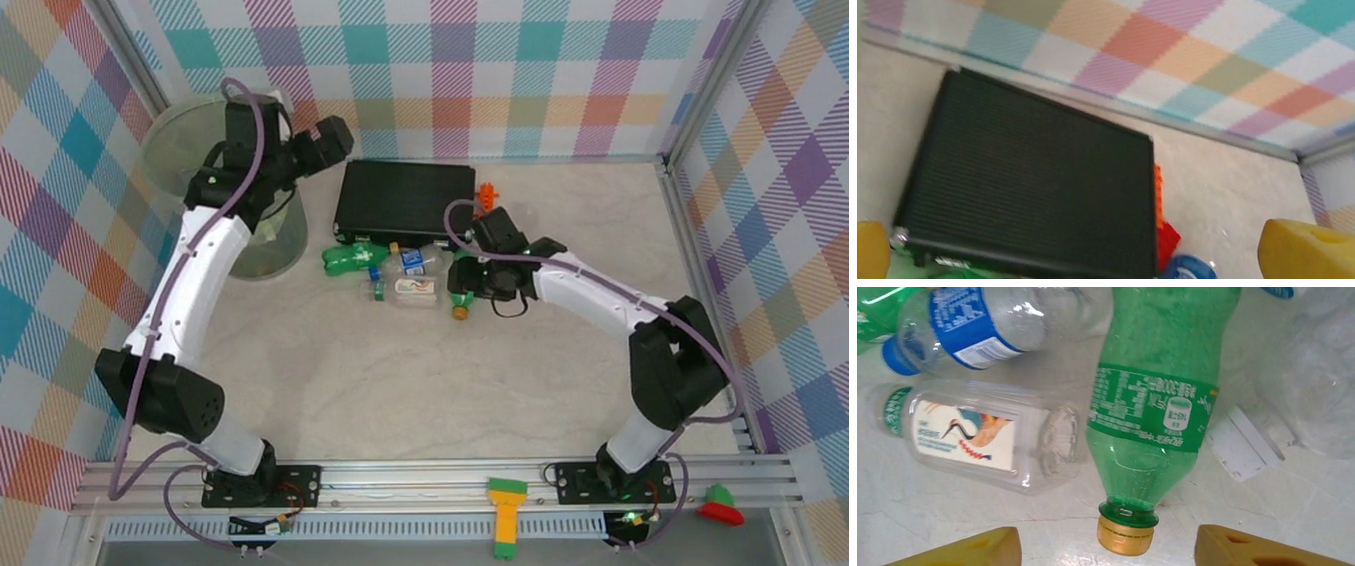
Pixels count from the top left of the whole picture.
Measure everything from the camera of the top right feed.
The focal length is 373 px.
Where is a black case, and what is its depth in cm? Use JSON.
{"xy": [1028, 175], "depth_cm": 41.0}
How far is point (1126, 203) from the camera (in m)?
0.455
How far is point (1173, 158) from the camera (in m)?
0.619
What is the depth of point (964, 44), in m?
0.527
